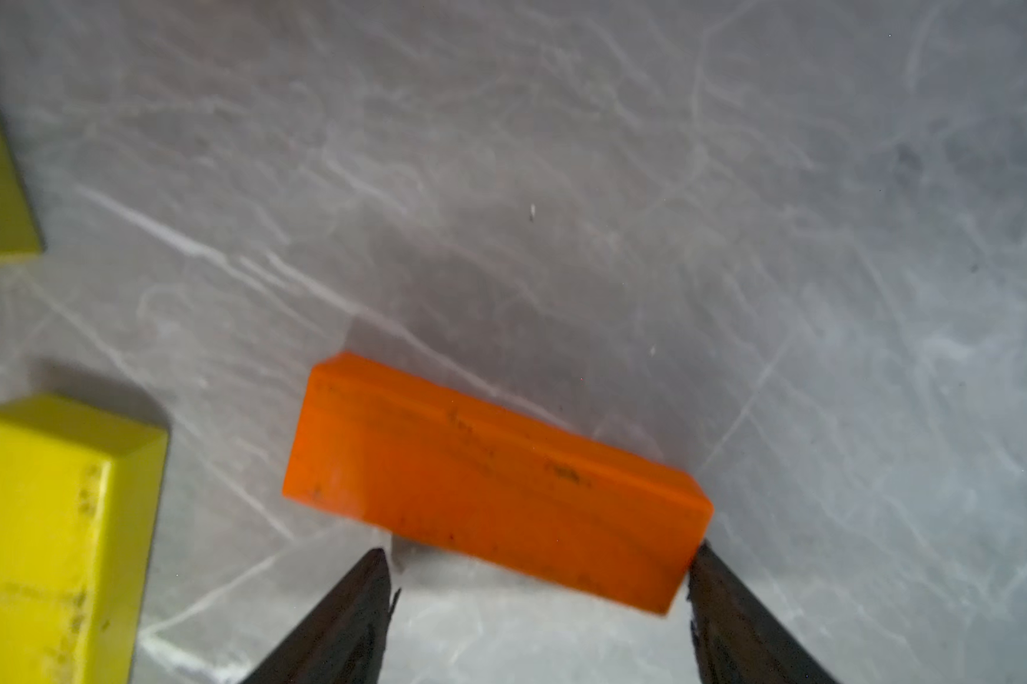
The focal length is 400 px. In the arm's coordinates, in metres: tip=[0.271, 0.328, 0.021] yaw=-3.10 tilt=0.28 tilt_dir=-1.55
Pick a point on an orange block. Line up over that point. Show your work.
Orange block: at (417, 460)
Spot straight below the gripper: (543, 571)
Offset right in the picture: about -0.028 m
Offset up in the picture: about 0.029 m
Picture right, in the arm's axes = (cos(yaw), sin(yaw)) = (cos(-3.10), sin(-3.10)) = (-0.999, -0.042)
Picture up, in the arm's axes = (-sin(yaw), cos(yaw)) = (0.042, -0.999)
Move = offset right * picture right + offset up * picture up = -0.028 * (-0.999, -0.042) + 0.029 * (0.042, -0.999) = (0.029, -0.028) m
Goal = tip + move = (0.271, 0.328) + (0.029, -0.028) = (0.300, 0.300) m
Distance to move = sqrt(0.029^2 + (-0.028)^2) = 0.040 m
Lined up before moving (within 0.02 m)? 0.040 >= 0.02, so no
